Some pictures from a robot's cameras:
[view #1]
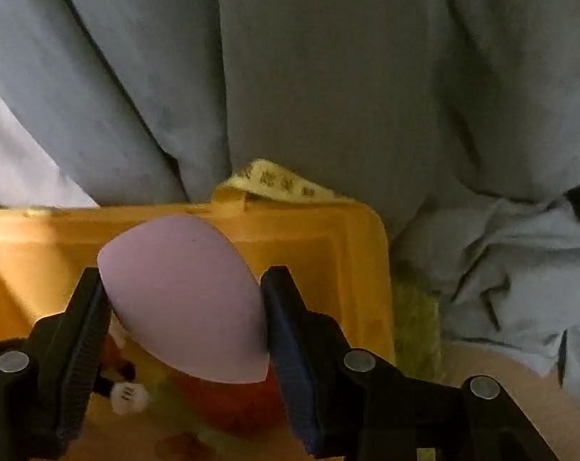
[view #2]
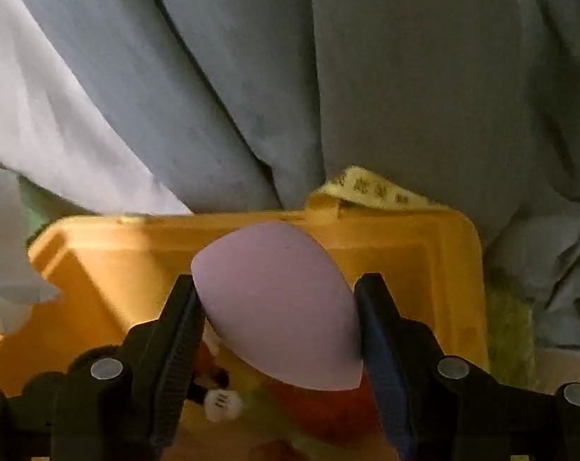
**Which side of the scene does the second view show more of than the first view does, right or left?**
left

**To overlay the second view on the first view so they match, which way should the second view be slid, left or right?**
left

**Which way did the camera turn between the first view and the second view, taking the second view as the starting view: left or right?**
right

